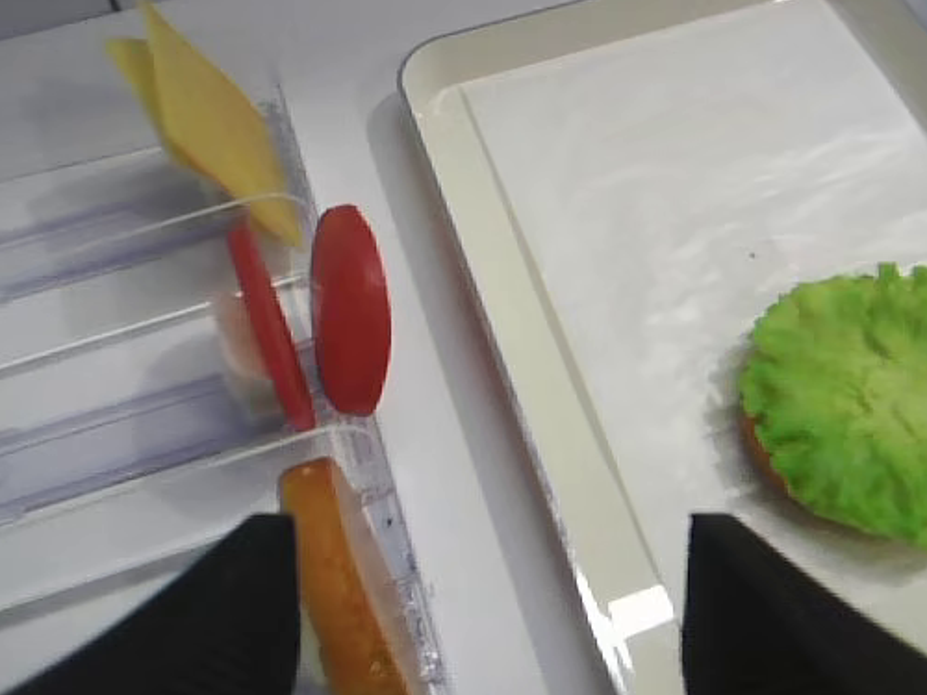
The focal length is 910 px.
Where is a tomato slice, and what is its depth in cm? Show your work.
Pixel: (349, 293)
Endpoints: (351, 206), (351, 414)
Apparent span = 414 - 206 = 208 px
Real span ≈ 7.9 cm
Depth = focal length * real span / apparent span = 910 * 7.9 / 208 = 34.6 cm
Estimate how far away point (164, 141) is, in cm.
34.2
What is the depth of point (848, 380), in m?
0.359
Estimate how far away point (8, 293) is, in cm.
42.1
